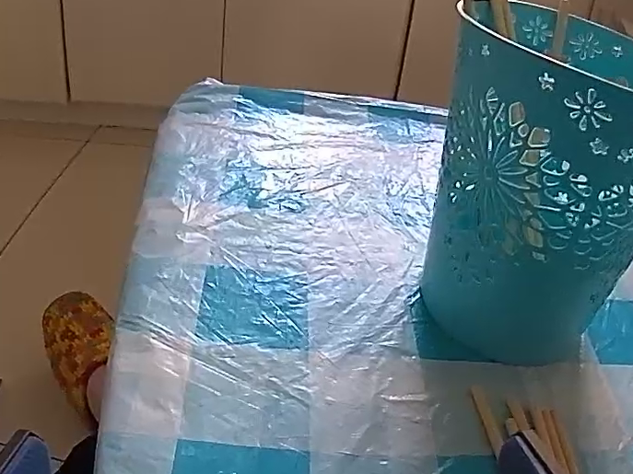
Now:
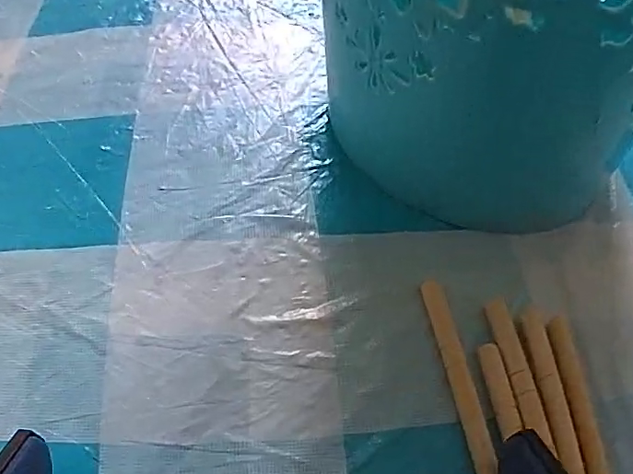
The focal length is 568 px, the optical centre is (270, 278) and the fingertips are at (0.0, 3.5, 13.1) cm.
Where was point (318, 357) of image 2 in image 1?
[422, 419]
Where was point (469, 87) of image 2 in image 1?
[509, 287]
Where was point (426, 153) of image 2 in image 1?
[481, 318]
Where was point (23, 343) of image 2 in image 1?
[257, 397]
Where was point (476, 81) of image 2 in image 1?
[513, 284]
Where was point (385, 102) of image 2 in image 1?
[462, 290]
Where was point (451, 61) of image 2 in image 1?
[503, 274]
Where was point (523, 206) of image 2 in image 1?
[530, 351]
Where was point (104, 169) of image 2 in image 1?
[292, 306]
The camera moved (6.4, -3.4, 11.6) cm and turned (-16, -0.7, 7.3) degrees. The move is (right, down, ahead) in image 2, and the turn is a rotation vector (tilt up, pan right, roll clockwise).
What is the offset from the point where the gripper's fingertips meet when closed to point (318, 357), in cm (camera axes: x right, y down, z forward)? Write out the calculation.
Match in image 1: (422, 419)
Lens distortion: too large to triangulate
Depth by eye ≈ 13.5 cm
Right of the camera = (x - centre x) × depth / focal length = (318 - 270) × 13.5 / 568 = 1.1 cm
Down from the camera = (y - centre y) × depth / focal length = (357 - 278) × 13.5 / 568 = 1.9 cm
From the fingertips = (right, down, depth) - fingertips = (1.1, 1.9, 13.5) - (0.0, 3.5, 13.1) = (1.1, -1.6, 0.4) cm
Is that point where the fingertips would close? maybe
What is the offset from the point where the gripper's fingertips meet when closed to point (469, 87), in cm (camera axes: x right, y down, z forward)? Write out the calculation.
Match in image 1: (509, 287)
Lens distortion: too large to triangulate
Depth by eye ≈ 11.6 cm
Right of the camera ≈ 4.4 cm
Down from the camera ≈ -4.2 cm
From the fingertips = (right, down, depth) - fingertips = (4.4, -4.2, 11.6) - (0.0, 3.5, 13.1) = (4.4, -7.7, -1.5) cm
Is that point where the fingertips would close? no
